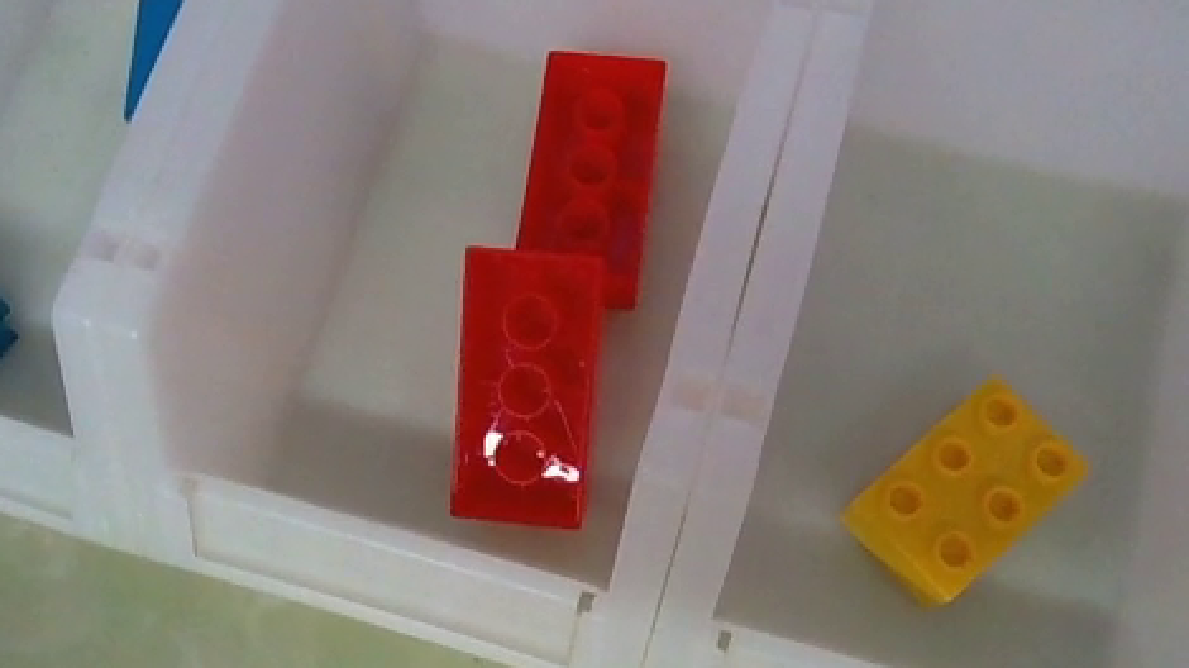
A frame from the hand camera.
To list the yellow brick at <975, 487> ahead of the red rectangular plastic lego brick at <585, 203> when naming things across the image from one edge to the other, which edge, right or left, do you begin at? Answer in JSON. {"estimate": "right"}
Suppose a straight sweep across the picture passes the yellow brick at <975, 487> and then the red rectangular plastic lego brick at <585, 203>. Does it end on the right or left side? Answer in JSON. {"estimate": "left"}
